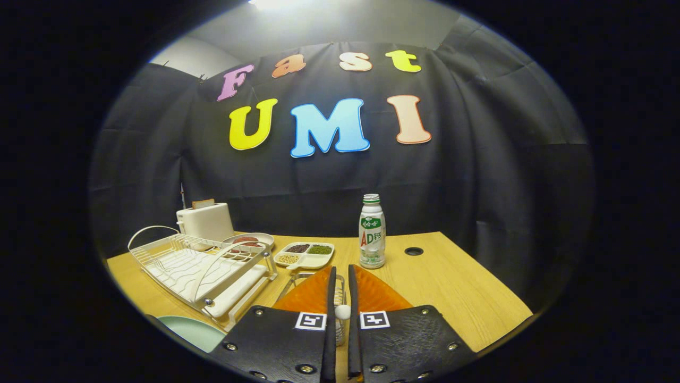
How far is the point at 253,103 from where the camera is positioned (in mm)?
703

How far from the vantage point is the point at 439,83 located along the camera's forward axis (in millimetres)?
594

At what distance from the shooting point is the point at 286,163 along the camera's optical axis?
2.379 ft

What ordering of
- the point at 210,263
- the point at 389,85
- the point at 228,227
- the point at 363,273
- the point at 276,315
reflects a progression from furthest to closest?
the point at 389,85
the point at 228,227
the point at 210,263
the point at 363,273
the point at 276,315

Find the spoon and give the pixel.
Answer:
[342,311]

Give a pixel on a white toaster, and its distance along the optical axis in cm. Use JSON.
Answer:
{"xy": [206, 221], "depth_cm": 44.7}

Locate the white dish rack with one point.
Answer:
(196, 266)

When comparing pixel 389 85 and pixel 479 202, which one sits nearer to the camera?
pixel 479 202

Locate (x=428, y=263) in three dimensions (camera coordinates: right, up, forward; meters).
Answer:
(0.206, -0.182, 0.367)

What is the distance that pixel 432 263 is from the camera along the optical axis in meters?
0.358

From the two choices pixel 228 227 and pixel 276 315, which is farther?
pixel 228 227

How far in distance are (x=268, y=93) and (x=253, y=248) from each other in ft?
2.854

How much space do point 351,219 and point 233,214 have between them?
59.4cm

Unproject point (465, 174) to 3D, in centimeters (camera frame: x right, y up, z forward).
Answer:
(52.8, 12.0, 62.7)

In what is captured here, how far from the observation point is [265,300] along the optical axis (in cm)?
25.1

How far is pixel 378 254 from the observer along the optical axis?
37.1cm

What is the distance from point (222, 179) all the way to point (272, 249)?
1.778 ft

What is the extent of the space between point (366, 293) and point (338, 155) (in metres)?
0.679

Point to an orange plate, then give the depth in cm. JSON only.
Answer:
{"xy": [378, 295], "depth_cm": 8.9}

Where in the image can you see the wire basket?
(299,275)

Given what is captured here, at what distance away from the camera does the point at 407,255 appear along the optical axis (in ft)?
1.408

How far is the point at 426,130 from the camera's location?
0.660 metres

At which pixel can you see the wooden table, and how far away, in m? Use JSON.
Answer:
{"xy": [457, 288], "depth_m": 0.236}
